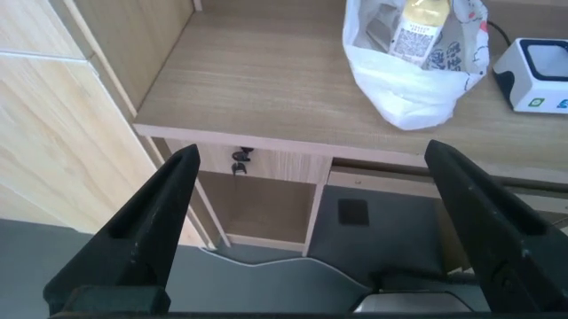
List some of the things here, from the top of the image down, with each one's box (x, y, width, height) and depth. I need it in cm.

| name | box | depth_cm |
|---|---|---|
| white plastic bag | [343, 0, 146, 130] | 42.1 |
| yellow bottle | [389, 0, 61, 66] | 39.9 |
| white scanner device | [493, 38, 75, 75] | 44.6 |

